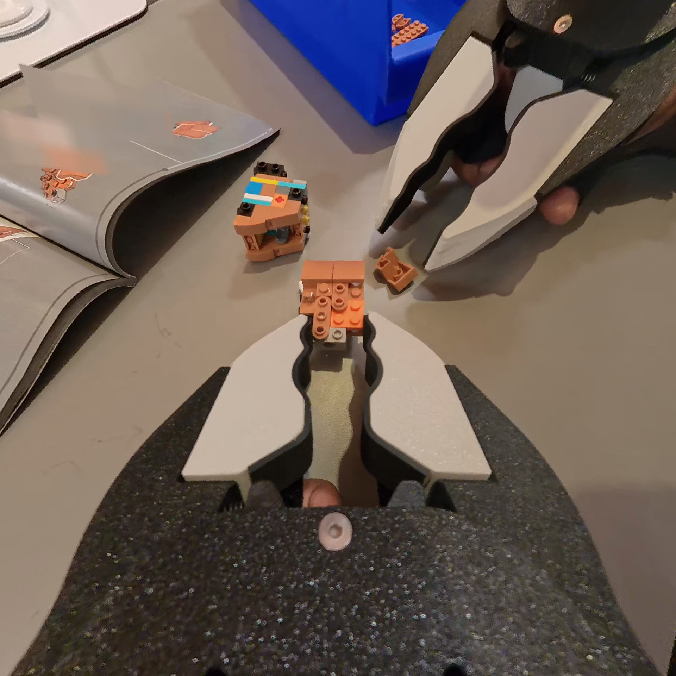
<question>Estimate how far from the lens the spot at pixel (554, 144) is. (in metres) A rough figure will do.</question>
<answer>The distance between the lens and the spot at pixel (554, 144) is 0.12 m.</answer>
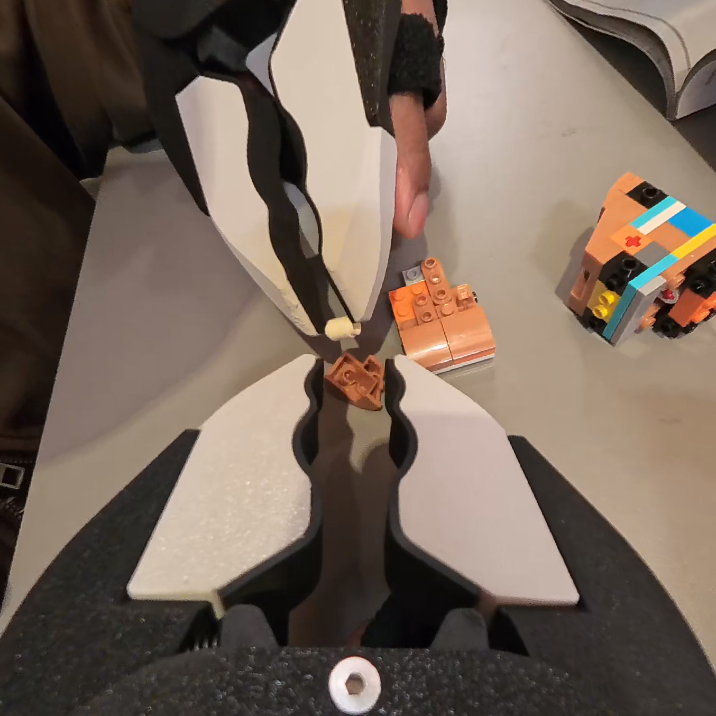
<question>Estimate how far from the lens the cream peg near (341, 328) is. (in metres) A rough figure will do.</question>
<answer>The distance between the lens and the cream peg near (341, 328) is 0.14 m.</answer>
